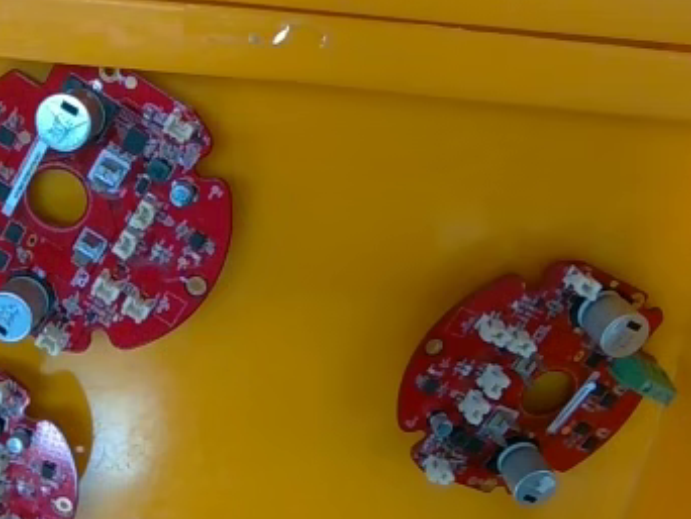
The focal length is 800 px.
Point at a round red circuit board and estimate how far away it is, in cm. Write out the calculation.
Position in the image: (451, 390)
Opposite edges: (416, 463), (638, 290)
Span in the image = √((638 - 416)² + (463 - 290)²) = 281 px
Real span ≈ 9.4 cm
Depth = focal length · real span / span in the image = 800 · 9.4 / 281 = 26.8 cm
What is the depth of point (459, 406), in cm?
26.4
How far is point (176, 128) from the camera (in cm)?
23.0
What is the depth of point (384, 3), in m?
0.167
